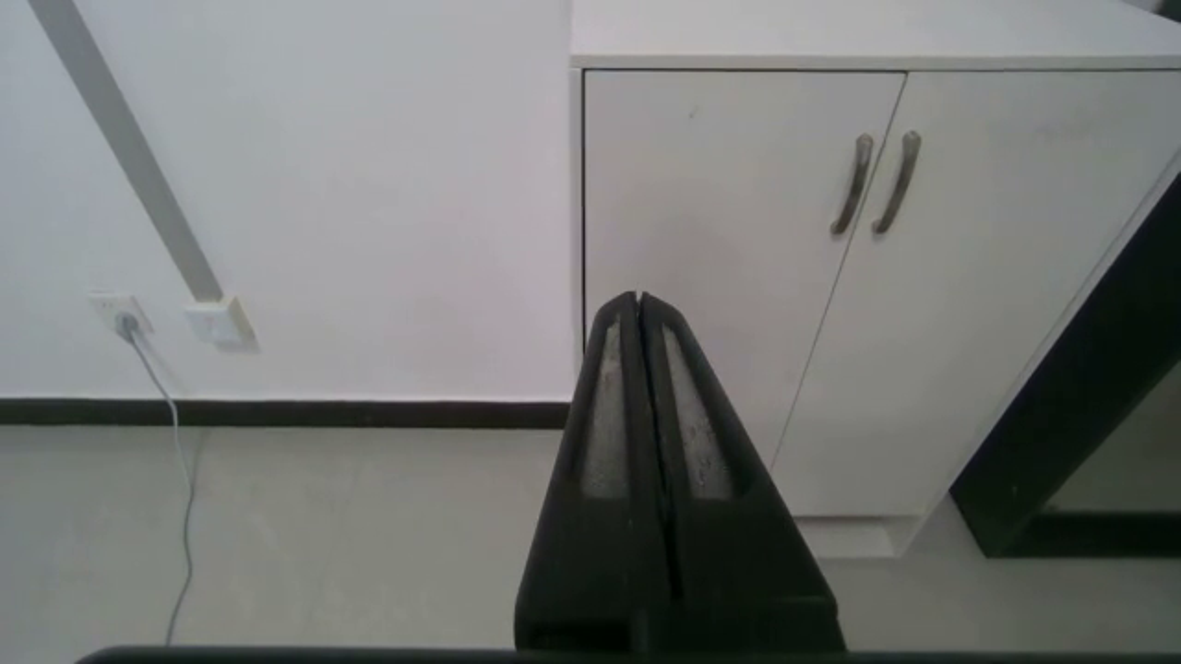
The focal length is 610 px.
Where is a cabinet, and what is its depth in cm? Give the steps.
Location: (740, 240)
Edges: (584, 277), (1098, 277)
Size in the image = 1098 - 584 = 514 px
Actual size: about 52.7 cm
Depth = focal length * actual size / size in the image = 610 * 52.7 / 514 = 62.5 cm
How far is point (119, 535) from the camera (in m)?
1.046
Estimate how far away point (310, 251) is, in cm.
93.6
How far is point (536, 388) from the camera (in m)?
1.147
